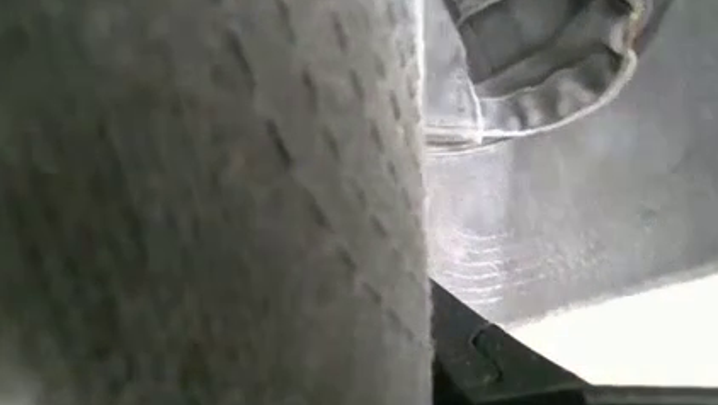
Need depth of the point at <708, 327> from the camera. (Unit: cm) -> That's 24.4cm.
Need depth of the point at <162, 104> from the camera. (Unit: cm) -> That's 4.9cm.
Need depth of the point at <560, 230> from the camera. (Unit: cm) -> That's 20.0cm.
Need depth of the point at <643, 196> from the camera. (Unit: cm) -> That's 18.3cm.
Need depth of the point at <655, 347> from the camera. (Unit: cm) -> That's 24.9cm.
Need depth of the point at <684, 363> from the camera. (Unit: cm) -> That's 24.5cm.
